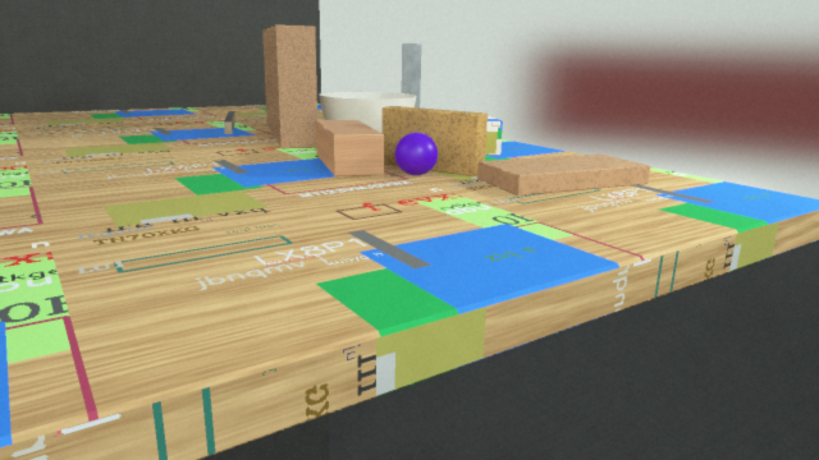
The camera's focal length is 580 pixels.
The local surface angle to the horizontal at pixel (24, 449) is 90 deg.
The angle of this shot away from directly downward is 73 deg.
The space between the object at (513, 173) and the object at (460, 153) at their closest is 13 mm.
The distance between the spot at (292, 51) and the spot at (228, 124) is 170 mm.
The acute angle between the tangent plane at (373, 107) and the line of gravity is 11 deg.
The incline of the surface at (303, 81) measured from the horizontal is 90 deg.
